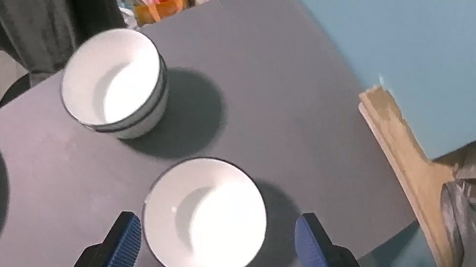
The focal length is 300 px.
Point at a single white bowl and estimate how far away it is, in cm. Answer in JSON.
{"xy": [205, 218], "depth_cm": 30.3}
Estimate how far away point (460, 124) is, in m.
0.212
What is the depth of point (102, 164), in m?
0.331
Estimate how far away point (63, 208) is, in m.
0.318
